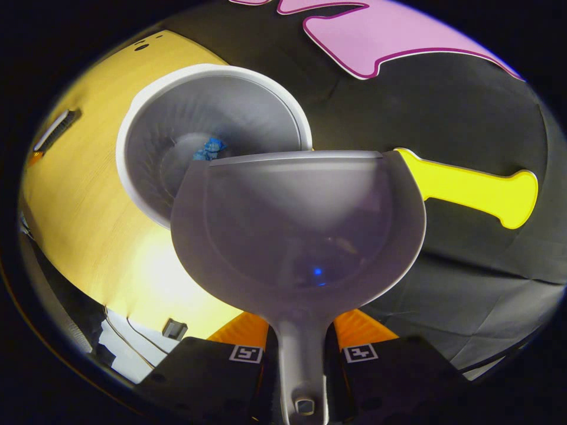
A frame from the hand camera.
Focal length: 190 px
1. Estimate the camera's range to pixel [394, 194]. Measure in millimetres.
158 mm.
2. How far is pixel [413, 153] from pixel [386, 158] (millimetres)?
178 mm.
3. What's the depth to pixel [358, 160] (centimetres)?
16.9 cm.
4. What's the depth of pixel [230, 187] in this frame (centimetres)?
18.2 cm.
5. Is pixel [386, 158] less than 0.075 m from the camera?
No.
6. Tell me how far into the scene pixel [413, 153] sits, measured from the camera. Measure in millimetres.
272 mm.
